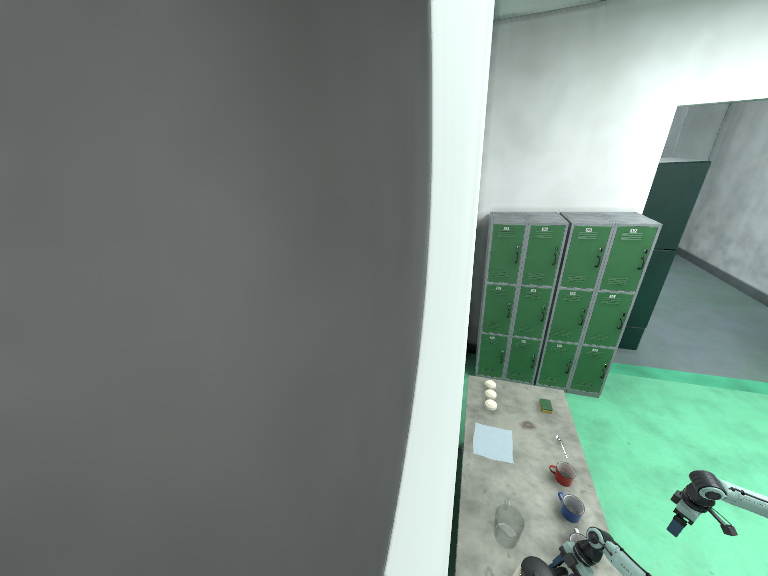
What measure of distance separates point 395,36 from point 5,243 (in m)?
0.571

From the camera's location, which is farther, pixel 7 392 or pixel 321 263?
pixel 321 263

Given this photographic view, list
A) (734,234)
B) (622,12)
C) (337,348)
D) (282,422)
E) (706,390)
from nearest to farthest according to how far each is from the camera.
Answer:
(282,422) < (337,348) < (622,12) < (706,390) < (734,234)

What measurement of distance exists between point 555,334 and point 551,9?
265.0 cm

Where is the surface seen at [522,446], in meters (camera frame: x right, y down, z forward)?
(0.820, 0.938, 1.708)

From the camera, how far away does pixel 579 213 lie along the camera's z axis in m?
2.624

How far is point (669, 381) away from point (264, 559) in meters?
4.343

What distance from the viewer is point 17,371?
10.3cm

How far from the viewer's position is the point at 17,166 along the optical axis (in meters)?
0.100

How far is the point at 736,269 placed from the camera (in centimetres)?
482.2

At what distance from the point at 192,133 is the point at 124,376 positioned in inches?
5.11

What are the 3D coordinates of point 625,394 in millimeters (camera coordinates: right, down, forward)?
(2500, 1102, 2986)

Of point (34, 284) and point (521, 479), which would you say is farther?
point (521, 479)

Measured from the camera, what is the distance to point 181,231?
6.18 inches

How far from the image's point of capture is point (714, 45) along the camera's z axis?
6.617 feet

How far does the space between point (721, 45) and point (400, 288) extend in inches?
124.76

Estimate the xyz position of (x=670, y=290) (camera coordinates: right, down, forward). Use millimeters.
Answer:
(4839, 42, 4872)

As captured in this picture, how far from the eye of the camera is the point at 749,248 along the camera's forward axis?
182.05 inches

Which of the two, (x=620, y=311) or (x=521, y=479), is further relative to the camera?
(x=620, y=311)

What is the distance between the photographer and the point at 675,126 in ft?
18.738

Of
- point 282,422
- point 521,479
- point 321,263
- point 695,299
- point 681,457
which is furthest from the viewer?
point 695,299

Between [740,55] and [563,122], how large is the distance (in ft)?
3.520

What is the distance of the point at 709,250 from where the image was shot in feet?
17.746
